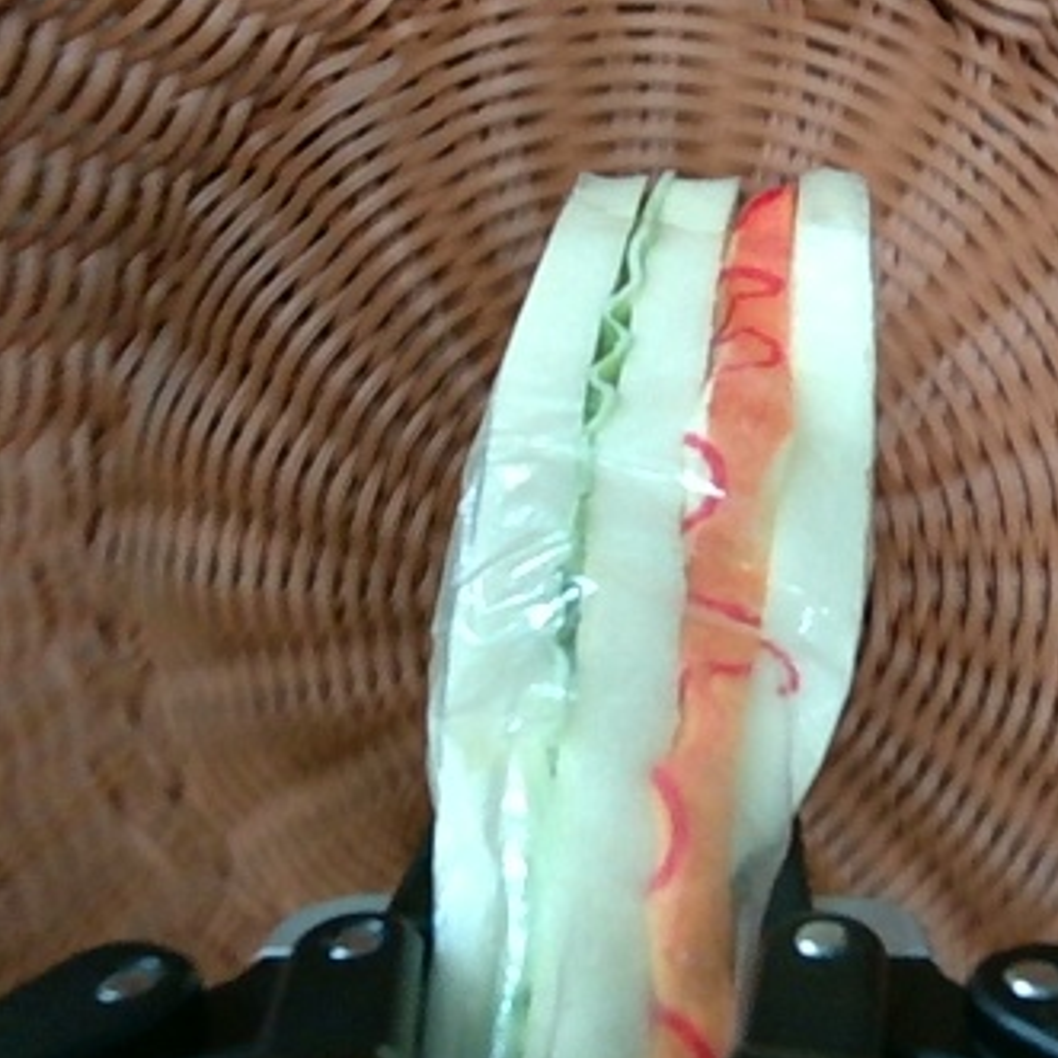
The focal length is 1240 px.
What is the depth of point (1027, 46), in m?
0.212
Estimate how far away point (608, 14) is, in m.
0.214
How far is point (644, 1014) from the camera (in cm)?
12.7
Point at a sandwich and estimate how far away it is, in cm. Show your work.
Location: (660, 589)
Endpoints: (431, 664), (845, 701)
Apparent size = √((845 - 431)² + (701 - 664)²) = 416 px
Real size ≈ 4.9 cm
Depth = focal length × real size / apparent size = 1240 × 4.9 / 416 = 14.6 cm
